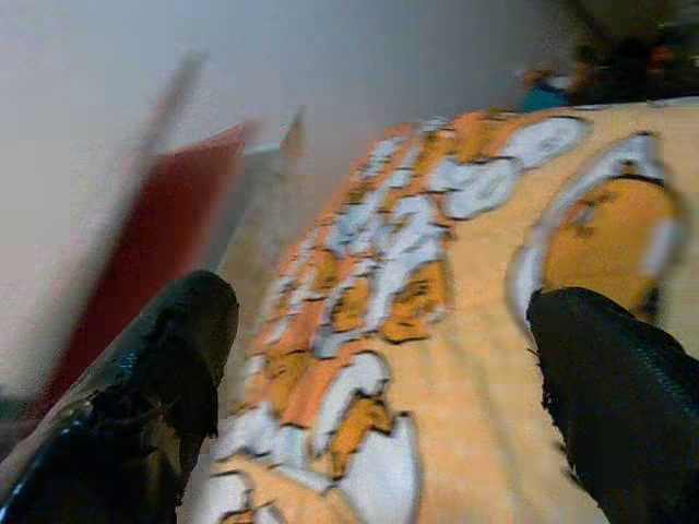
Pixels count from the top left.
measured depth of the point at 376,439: 433 millimetres.
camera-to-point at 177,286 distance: 87 millimetres.
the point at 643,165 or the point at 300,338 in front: The point at 643,165.
